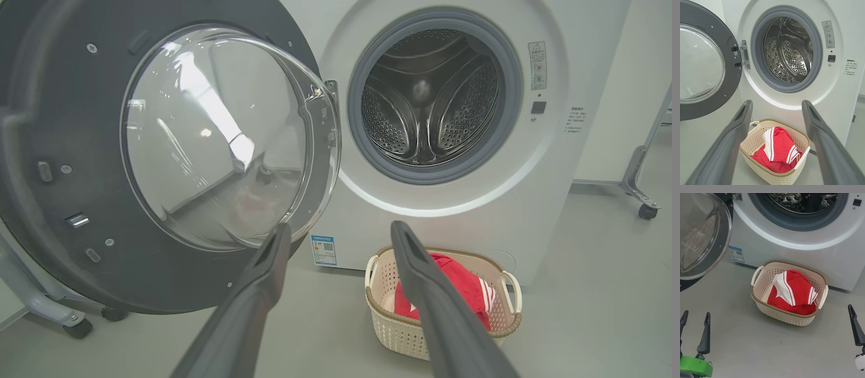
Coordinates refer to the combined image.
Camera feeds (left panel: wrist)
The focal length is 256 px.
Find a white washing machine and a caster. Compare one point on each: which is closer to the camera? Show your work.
White washing machine: pixel (463, 215), depth: about 58.5 cm
Caster: pixel (79, 329), depth: about 51.3 cm
Depths: 51.3 < 58.5
Answer: caster
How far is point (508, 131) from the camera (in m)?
0.50
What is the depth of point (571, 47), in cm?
40.0
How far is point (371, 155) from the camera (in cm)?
59.2
